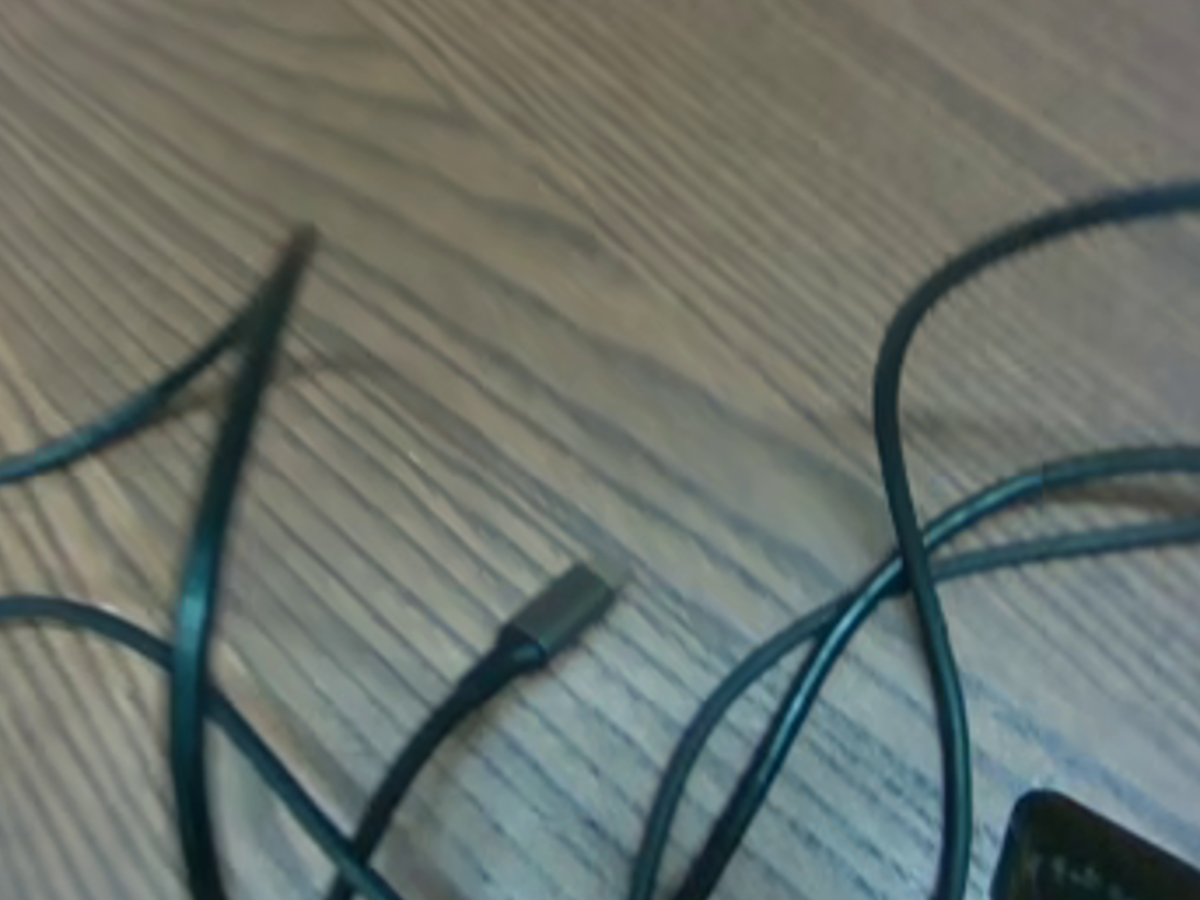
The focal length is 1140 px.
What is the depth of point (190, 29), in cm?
30.4
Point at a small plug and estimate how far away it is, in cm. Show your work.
Location: (572, 604)
Edges: (511, 657), (603, 576)
Apparent size = sqrt((603 - 511)^2 + (657 - 576)^2) = 123 px
Real size: about 2.4 cm
Depth = focal length * real size / apparent size = 1140 * 2.4 / 123 = 22.2 cm
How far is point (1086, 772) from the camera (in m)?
0.203
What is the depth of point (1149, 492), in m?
0.222
